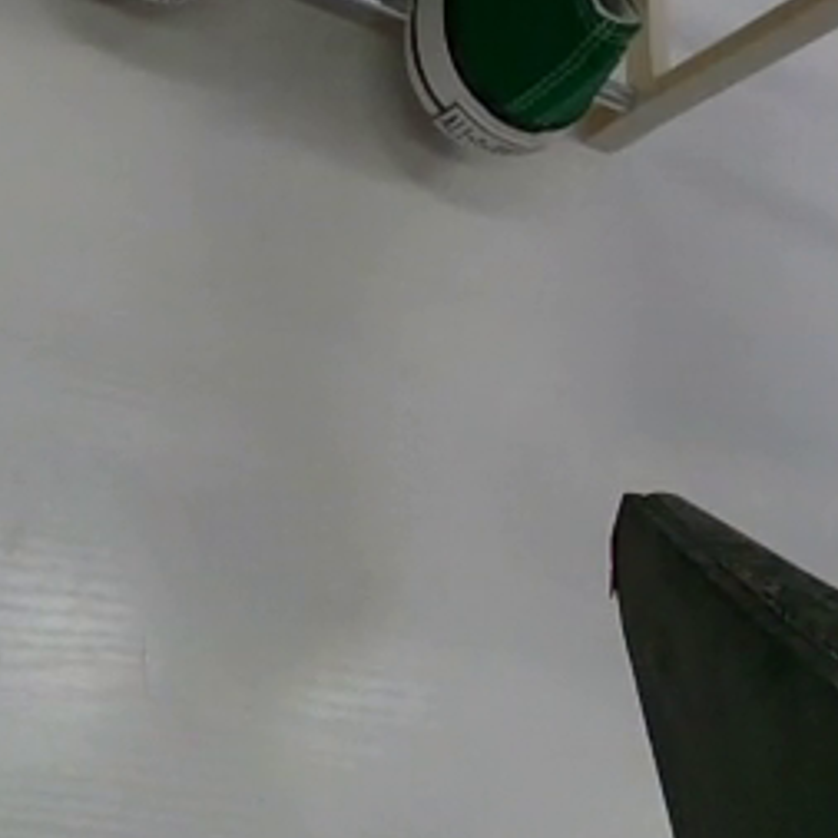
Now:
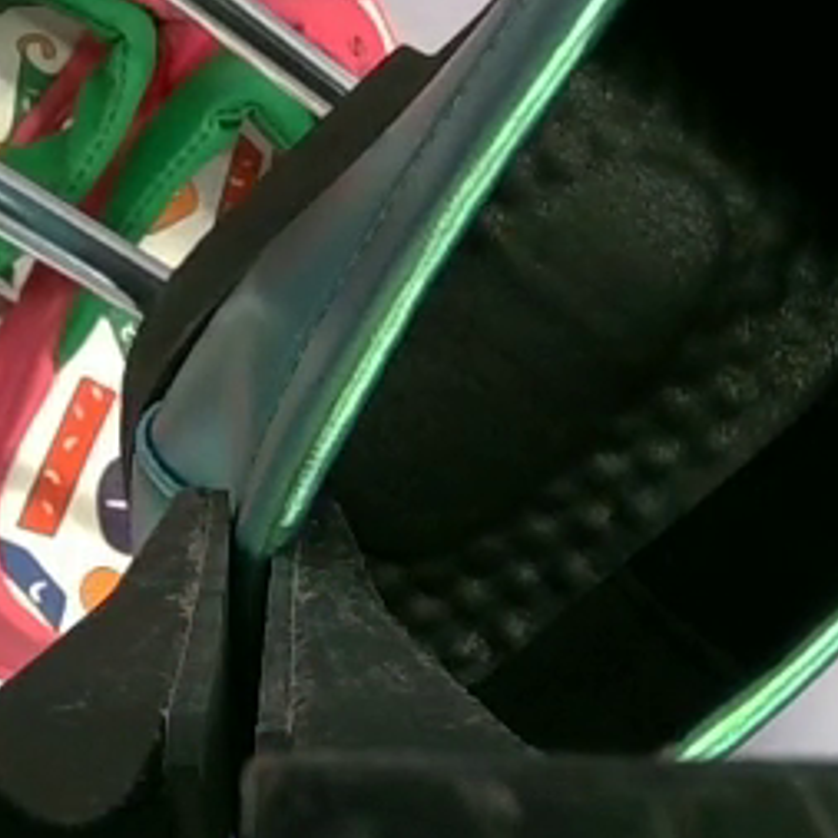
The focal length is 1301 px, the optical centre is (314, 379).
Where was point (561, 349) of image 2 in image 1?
out of view
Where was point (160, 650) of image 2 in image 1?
on the gripper
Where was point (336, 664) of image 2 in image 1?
on the gripper
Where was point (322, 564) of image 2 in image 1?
on the gripper
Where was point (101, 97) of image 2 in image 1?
out of view
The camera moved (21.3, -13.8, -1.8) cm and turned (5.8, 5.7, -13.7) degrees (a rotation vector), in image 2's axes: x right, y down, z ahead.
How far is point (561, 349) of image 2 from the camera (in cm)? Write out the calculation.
In image 1: out of view, so can't triangulate
Estimated depth ≈ 18.9 cm
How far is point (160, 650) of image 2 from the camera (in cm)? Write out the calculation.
In image 1: it moves with the camera, so can't triangulate
Estimated depth ≈ 9.6 cm
